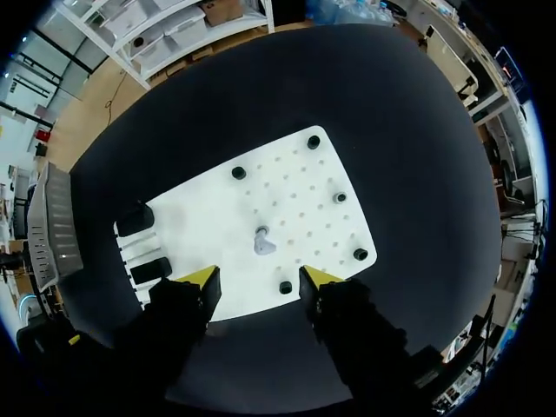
The white board located at (295, 174) appears at a camera distance of 0.177 meters.
The lone earbud located at (262, 244) has a depth from the camera of 0.144 meters.
From where the picture was taken, point (304, 194) is about 0.174 meters away.
The z-distance from the camera to point (311, 211) is 0.173 meters.
